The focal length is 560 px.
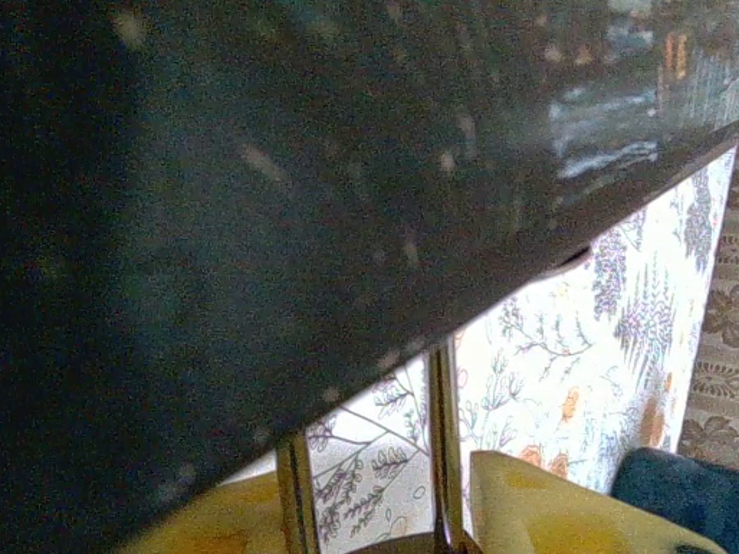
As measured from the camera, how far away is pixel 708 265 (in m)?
0.524

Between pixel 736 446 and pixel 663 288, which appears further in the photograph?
pixel 736 446

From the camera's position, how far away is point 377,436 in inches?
6.60

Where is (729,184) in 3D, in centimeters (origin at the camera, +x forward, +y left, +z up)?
(61.6, -40.3, 10.3)

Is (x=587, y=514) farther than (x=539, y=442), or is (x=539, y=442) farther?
(x=539, y=442)

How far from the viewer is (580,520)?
0.070 meters

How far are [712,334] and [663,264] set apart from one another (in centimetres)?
24.7

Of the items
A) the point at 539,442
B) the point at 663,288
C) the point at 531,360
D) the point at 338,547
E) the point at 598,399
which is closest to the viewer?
the point at 338,547

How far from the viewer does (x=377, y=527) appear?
0.570 ft

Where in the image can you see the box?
(273, 146)

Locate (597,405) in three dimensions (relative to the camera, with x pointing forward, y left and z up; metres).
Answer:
(0.322, -0.132, -0.074)

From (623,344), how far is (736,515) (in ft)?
0.376

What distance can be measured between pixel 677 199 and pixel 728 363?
255 millimetres

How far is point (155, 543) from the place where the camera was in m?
0.067

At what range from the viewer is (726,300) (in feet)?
1.910

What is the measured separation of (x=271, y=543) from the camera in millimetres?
65

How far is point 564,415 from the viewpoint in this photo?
0.284m

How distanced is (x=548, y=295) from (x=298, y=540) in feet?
0.667
